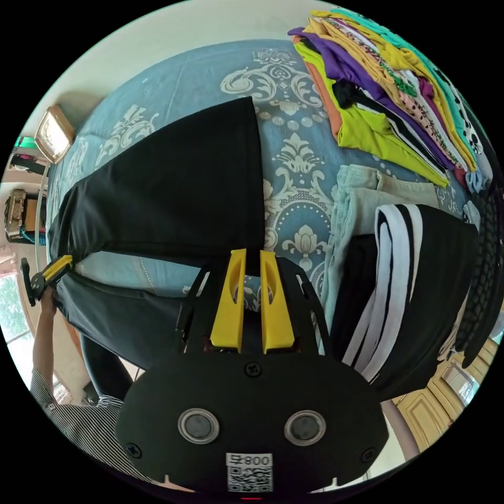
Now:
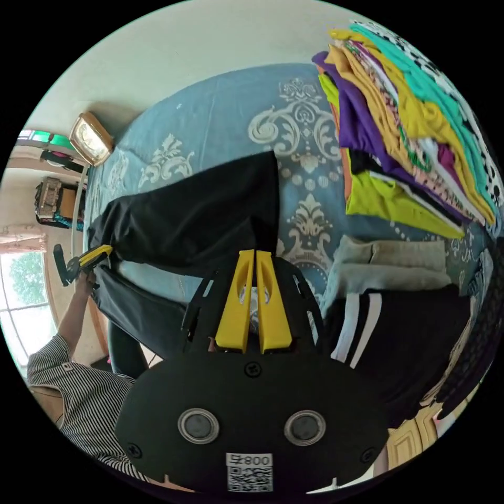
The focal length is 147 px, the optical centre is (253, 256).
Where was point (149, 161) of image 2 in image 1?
[108, 136]
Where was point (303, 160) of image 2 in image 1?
[282, 105]
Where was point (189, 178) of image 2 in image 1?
[151, 136]
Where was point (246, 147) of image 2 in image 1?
[218, 98]
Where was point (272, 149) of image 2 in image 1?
[247, 96]
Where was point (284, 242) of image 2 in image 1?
[272, 182]
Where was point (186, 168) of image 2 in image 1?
[148, 129]
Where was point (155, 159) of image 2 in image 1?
[115, 131]
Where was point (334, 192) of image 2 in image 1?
[320, 132]
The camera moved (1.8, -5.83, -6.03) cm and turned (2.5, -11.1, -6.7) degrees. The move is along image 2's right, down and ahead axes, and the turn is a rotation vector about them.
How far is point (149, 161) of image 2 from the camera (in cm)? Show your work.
Match in image 1: (108, 136)
Lens distortion: too large to triangulate
Estimated depth ≈ 31.9 cm
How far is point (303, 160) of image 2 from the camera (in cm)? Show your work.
Match in image 1: (282, 105)
Lens distortion: too large to triangulate
Estimated depth ≈ 20.9 cm
